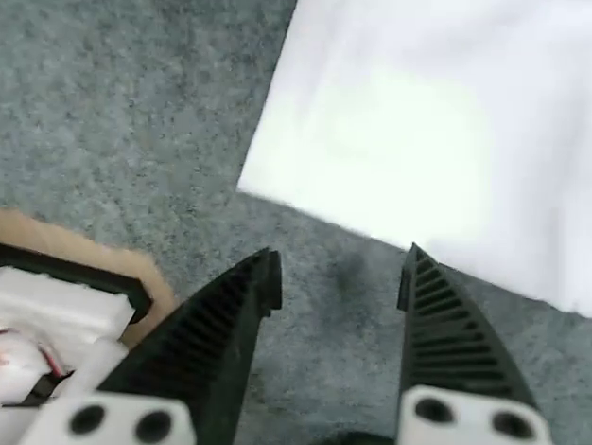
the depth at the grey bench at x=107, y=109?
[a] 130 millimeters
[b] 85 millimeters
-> [a]
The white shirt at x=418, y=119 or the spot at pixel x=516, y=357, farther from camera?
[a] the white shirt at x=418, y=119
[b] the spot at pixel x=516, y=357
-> [b]
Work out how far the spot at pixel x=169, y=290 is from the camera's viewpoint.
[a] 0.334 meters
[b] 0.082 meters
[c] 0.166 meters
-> [c]
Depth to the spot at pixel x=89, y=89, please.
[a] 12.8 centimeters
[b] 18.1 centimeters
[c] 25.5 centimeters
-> [a]
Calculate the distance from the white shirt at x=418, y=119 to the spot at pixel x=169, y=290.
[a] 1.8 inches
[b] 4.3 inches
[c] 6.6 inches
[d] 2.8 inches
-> [b]
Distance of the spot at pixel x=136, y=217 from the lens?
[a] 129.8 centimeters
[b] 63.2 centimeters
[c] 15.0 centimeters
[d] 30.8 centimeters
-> [c]
